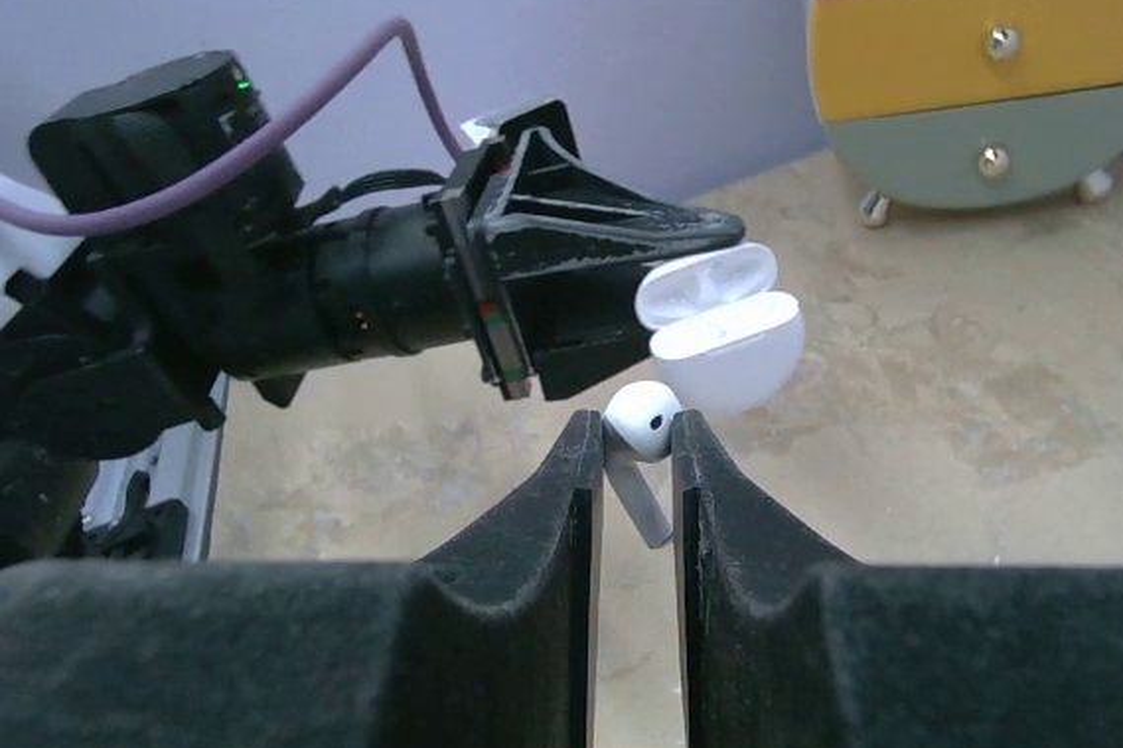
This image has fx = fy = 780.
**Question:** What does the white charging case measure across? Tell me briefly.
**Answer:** Best guess: 4.8 cm.

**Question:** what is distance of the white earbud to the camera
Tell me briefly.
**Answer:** Roughly 14.7 cm from the viewpoint.

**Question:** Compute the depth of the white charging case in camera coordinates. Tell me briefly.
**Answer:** Roughly 23.8 cm.

